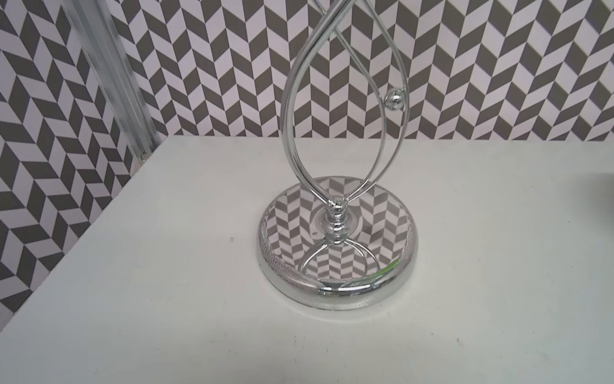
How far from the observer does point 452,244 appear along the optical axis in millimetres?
283

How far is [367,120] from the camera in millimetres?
433

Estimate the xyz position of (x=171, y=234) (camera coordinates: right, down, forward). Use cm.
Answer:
(-14.0, 4.2, 29.9)

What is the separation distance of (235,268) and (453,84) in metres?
0.346

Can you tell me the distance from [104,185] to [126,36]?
194 mm

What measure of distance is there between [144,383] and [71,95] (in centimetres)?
35.7

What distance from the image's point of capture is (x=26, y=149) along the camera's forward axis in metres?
0.315

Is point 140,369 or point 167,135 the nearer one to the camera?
point 140,369

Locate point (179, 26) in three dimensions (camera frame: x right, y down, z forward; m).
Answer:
(-0.164, -0.196, 0.397)

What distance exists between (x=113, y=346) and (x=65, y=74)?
330 millimetres

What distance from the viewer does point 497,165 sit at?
0.380 m

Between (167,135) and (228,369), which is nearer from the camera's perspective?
(228,369)

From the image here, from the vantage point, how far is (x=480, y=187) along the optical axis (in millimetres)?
347

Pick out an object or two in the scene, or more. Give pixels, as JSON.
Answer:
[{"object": "chrome glass rack", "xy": [337, 237]}]

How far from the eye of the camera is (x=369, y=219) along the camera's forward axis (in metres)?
0.287

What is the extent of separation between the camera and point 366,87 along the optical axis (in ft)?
1.345

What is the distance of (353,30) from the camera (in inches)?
15.28

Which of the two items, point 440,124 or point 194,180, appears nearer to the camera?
point 194,180
